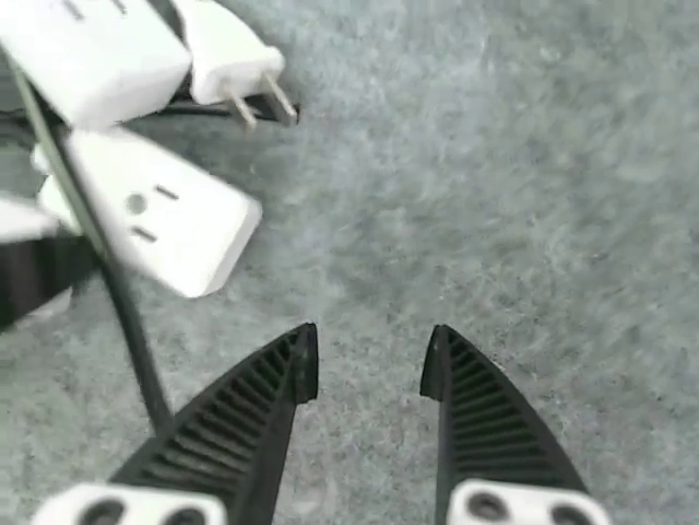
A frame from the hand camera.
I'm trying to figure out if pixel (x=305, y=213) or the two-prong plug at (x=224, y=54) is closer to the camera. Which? Should be the two-prong plug at (x=224, y=54).
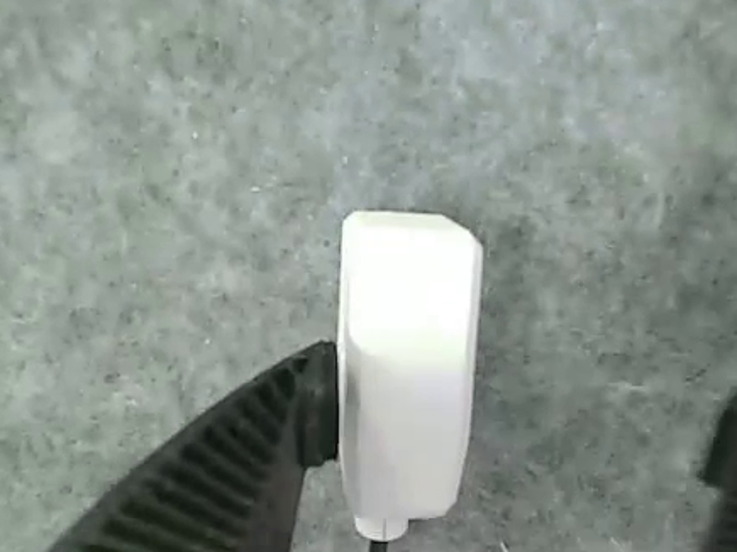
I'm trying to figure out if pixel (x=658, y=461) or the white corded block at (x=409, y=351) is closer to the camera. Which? Should be the white corded block at (x=409, y=351).
